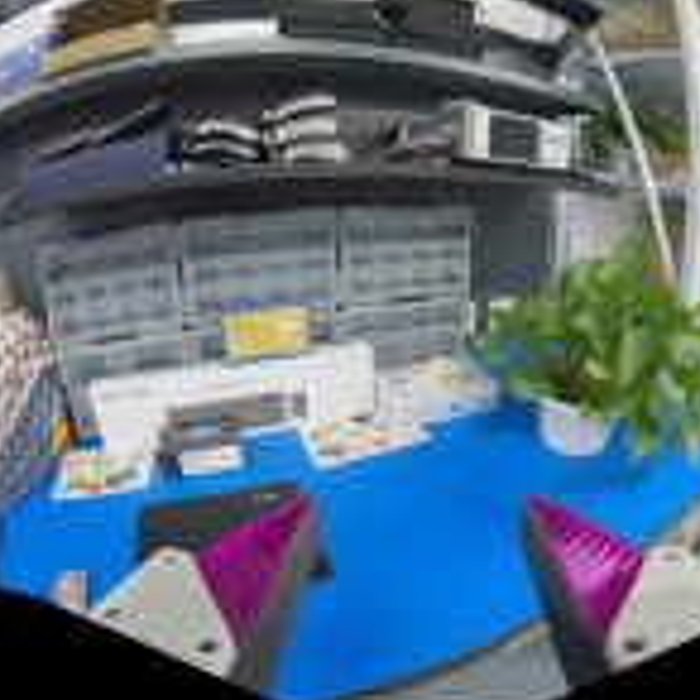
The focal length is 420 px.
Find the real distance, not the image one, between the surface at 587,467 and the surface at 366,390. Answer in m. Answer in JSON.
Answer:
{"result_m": 0.426}
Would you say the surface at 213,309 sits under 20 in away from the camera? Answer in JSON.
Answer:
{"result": false}
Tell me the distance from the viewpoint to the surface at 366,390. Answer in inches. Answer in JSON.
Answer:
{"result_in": 31.6}
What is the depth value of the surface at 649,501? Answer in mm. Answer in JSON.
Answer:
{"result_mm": 474}
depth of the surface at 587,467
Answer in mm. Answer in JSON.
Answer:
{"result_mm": 582}
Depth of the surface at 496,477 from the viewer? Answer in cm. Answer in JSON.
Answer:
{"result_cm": 60.0}
